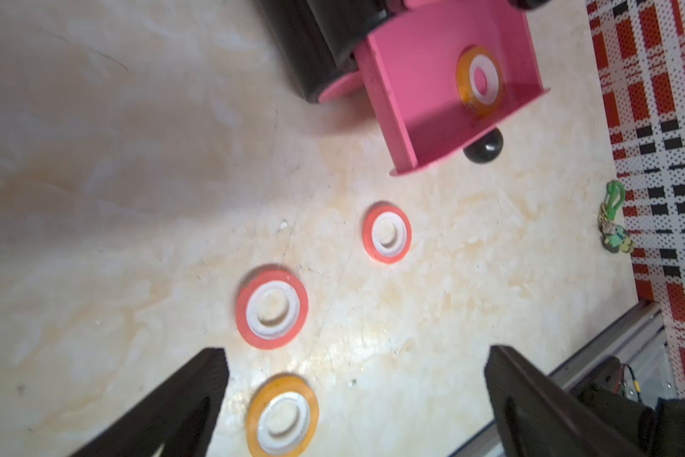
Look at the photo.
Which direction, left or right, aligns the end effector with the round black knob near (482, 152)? right
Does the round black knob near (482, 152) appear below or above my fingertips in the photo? above
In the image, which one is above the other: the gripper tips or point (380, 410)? the gripper tips
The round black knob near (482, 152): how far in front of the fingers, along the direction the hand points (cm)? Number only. 15.1
